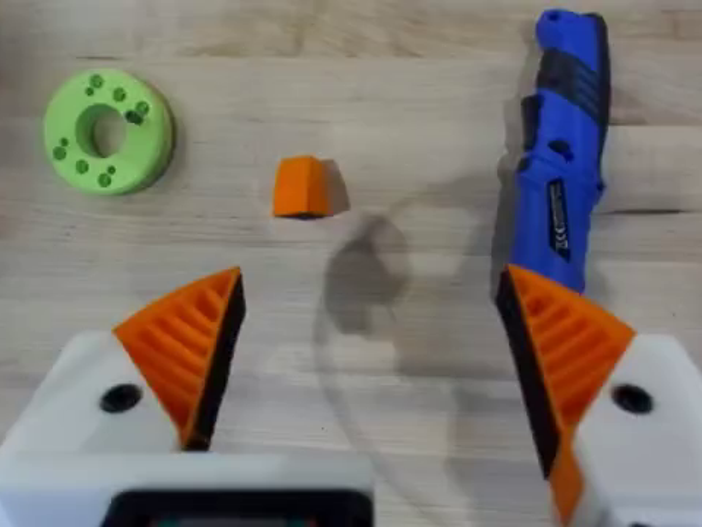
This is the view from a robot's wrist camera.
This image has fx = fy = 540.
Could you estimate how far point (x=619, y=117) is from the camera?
approximately 35.7 centimeters
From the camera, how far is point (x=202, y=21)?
approximately 38.3 centimeters
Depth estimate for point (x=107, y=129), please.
approximately 39.1 centimeters
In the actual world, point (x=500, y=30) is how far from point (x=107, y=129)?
approximately 28.8 centimeters
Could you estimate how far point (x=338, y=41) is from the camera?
approximately 37.4 centimeters
